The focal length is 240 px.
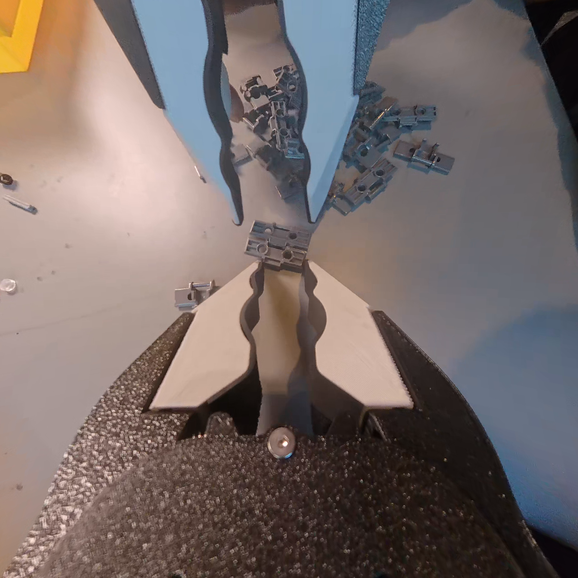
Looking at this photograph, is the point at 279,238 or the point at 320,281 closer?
the point at 320,281

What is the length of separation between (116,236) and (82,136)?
0.298 feet

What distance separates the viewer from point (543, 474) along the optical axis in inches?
4.93

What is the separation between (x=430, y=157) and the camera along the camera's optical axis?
0.522 feet

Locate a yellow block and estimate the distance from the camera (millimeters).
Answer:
(12, 34), 184 millimeters

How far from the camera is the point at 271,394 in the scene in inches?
5.55

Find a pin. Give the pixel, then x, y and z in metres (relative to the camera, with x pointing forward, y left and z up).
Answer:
(20, 203), at (0.170, 0.189, 0.060)

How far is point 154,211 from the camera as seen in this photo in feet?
0.55

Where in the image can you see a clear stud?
[7, 286]

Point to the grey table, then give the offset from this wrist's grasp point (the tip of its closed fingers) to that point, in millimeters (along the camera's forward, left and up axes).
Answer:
(94, 156), offset (28, 145, 84)

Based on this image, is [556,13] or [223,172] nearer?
[223,172]

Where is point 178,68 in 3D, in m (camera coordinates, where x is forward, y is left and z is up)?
(0.092, 0.042, 0.084)

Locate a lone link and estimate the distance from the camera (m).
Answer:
(194, 294), 0.150 m

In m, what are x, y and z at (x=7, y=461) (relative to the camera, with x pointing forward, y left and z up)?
(0.141, 0.163, -0.100)

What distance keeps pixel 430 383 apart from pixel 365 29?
0.12 m

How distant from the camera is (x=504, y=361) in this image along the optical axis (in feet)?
0.45

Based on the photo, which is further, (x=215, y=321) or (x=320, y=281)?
(x=320, y=281)

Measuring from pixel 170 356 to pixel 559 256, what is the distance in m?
0.22

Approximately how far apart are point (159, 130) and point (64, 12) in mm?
159

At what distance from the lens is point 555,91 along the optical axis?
0.17 meters

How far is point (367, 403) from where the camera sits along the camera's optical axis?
0.06 meters

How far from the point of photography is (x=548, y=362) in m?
0.14
